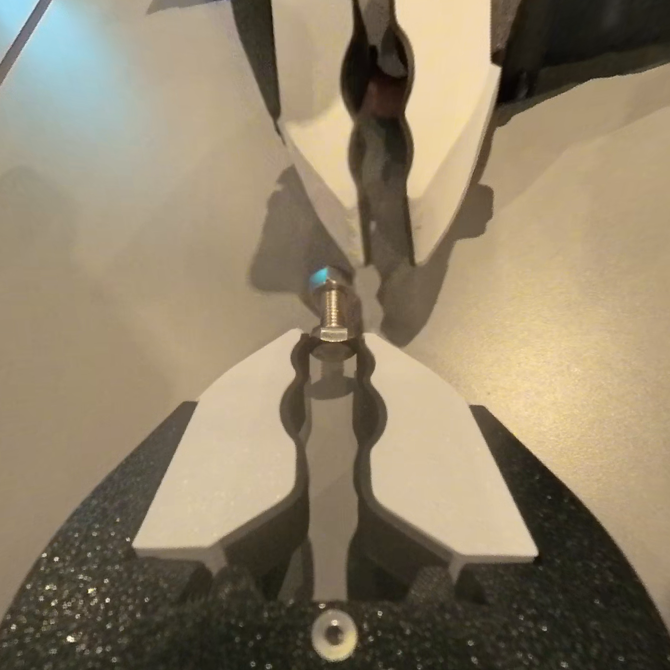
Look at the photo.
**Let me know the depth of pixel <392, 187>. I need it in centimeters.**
approximately 20.1 centimetres

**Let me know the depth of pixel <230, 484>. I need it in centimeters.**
approximately 7.2 centimetres

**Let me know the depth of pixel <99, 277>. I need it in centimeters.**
approximately 22.1 centimetres

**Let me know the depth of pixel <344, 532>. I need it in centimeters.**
approximately 13.2 centimetres

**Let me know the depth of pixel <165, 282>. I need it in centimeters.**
approximately 20.7 centimetres

